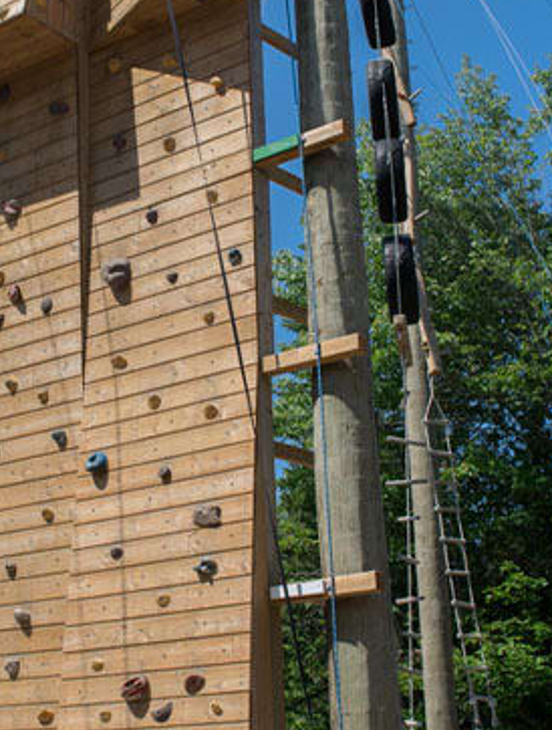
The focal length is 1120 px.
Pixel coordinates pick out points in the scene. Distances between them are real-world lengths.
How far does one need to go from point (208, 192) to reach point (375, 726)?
2.96 meters

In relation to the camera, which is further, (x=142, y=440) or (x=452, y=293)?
(x=452, y=293)

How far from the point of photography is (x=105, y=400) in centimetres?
638

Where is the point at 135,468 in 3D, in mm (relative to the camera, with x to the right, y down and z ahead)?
(-770, 569, 6128)

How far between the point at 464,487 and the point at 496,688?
4.65m

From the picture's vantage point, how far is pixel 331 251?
6.01 m

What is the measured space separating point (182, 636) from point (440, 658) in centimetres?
540

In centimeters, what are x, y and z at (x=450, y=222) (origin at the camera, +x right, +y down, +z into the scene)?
(378, -310, 2479)

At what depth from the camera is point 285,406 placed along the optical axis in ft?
72.3

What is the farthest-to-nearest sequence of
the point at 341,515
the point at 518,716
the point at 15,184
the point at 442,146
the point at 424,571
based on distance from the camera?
the point at 442,146
the point at 518,716
the point at 424,571
the point at 15,184
the point at 341,515

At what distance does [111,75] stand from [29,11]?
25.8 inches

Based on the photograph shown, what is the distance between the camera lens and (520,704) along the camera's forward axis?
836 inches

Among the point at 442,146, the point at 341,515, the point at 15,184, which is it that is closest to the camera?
the point at 341,515

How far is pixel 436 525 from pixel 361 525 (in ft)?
17.7

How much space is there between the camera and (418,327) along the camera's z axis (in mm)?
11598

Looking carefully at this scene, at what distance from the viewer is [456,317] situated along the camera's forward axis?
2433 centimetres

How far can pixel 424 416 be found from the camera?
11090 mm

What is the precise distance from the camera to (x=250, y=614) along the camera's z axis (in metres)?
5.48

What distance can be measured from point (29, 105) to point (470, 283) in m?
17.6

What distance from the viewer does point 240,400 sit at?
587 cm

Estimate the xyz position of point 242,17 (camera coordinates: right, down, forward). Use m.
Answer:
(-0.19, -2.01, 6.44)

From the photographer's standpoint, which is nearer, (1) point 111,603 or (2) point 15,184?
(1) point 111,603
